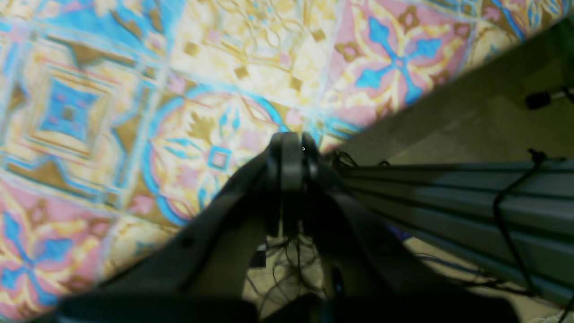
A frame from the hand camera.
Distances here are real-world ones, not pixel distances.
the point at <192, 137> ↔ the point at <354, 75> distance:
106 mm
the point at <16, 285> range from camera:
136 mm
estimated depth of the point at <363, 65>:
153 mm
the point at <16, 285> distance from the point at <336, 122>:
210 mm
3D distance between the point at <363, 65> and the point at <58, 149>:
189 mm
